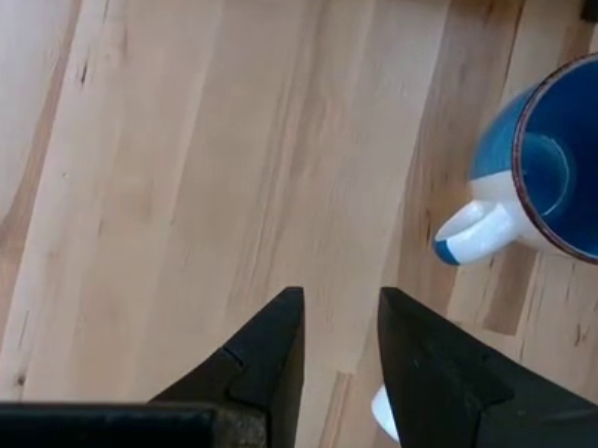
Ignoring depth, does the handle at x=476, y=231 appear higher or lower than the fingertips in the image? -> In the image, the handle at x=476, y=231 appears higher than the fingertips.
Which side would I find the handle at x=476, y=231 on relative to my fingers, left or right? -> In this image, the handle at x=476, y=231 sits on the gripper's right.
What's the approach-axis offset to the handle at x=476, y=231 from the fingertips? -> In the gripper's forward direction, the gap from the tips to the handle at x=476, y=231 measures 104 mm.
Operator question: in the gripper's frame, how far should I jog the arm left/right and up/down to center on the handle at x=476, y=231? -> In the end effector's frame, pointing the fingers straight at the handle at x=476, y=231 calls for a shift of 66 mm right and 20 mm down.
